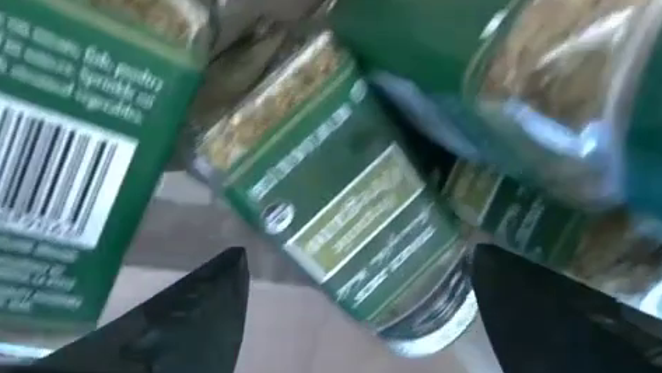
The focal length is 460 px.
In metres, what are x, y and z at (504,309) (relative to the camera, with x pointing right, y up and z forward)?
(0.035, -0.025, 0.093)

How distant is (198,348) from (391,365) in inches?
6.39

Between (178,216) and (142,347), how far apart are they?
0.275 ft

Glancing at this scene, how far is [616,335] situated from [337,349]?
144 mm

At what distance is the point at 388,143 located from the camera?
0.364 ft

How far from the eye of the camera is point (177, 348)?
0.062 meters

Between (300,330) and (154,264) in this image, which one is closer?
(154,264)

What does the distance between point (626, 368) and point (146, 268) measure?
0.415 feet

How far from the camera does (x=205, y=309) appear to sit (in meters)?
0.073

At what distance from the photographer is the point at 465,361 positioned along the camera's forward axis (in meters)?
0.236

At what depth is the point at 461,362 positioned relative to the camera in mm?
234

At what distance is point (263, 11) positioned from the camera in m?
0.130

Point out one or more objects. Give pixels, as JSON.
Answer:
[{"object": "jars", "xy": [360, 264]}]

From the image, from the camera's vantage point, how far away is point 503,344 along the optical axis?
0.095 m

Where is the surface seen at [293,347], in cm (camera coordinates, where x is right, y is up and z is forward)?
(-1.5, -6.5, 18.3)

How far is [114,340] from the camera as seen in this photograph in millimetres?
61
